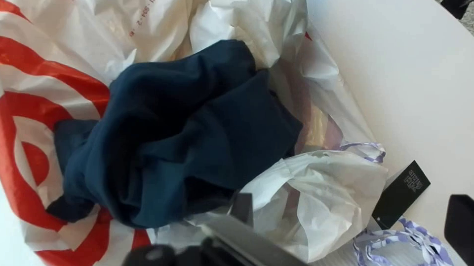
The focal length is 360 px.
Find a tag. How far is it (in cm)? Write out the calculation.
Position in the image: (403, 194)
Opposite edges: (376, 220), (421, 170)
Size in the image = sqrt((421 - 376)**2 + (220 - 170)**2) = 67 px
Real size ~ 8.6 cm
Depth = focal length * real size / size in the image = 360 * 8.6 / 67 = 46.2 cm
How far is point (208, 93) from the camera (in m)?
0.32
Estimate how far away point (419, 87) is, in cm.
45.6
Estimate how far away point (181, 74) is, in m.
0.30
